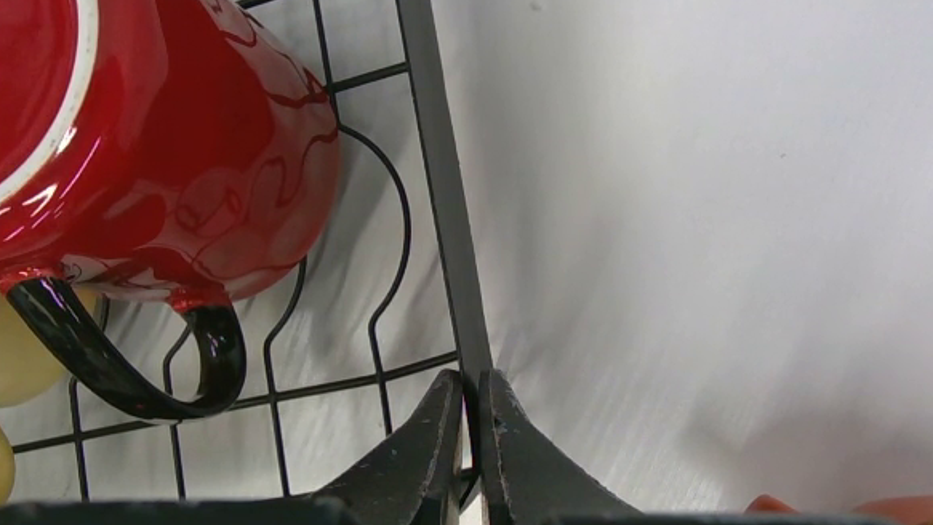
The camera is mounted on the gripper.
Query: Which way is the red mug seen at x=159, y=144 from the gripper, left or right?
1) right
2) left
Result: 2
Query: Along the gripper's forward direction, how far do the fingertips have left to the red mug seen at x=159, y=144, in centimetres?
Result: 1.7 centimetres
